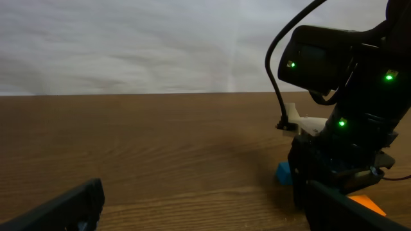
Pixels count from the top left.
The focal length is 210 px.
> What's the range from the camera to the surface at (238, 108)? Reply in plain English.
From the lens, the surface at (238, 108) is about 23.1 inches away.
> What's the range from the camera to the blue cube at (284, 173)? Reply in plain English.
From the lens, the blue cube at (284, 173) is about 13.5 inches away.
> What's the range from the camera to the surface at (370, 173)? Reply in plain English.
From the lens, the surface at (370, 173) is about 8.7 inches away.
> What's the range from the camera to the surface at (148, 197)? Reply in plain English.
From the lens, the surface at (148, 197) is about 11.9 inches away.
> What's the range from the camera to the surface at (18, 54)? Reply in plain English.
From the lens, the surface at (18, 54) is about 19.9 inches away.
